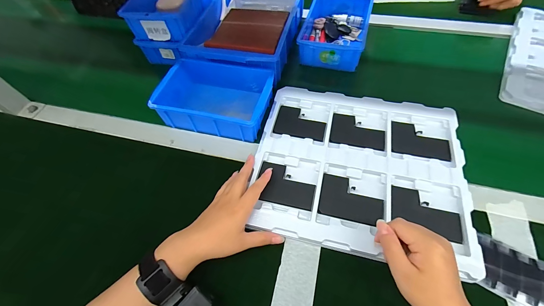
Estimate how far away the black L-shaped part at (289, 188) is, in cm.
39.1
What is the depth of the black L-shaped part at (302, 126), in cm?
45.5
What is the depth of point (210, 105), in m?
0.44
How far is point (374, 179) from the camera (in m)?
0.40
